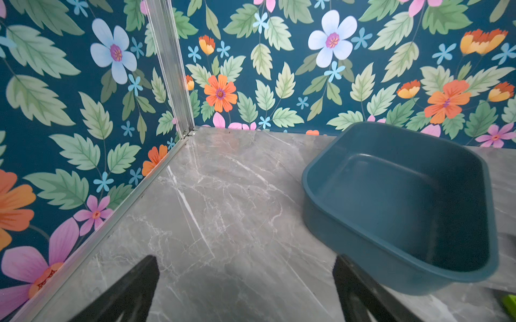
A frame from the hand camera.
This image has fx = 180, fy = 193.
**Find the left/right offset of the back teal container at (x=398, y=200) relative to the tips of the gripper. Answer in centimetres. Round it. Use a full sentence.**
The side-to-side move that centers the gripper on the back teal container at (x=398, y=200) is 22 centimetres to the right.

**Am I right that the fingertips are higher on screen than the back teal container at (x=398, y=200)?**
No.

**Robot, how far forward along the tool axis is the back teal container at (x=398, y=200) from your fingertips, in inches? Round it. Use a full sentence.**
The axial distance from the jaws to the back teal container at (x=398, y=200) is 6 inches.

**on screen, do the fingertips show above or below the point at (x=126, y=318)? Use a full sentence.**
The fingertips appear above the point at (x=126, y=318) in the photo.

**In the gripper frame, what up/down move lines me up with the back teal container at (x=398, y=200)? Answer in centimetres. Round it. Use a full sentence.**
The TCP, moving up or down in gripper coordinates to center on the back teal container at (x=398, y=200), needs to go 8 centimetres down.

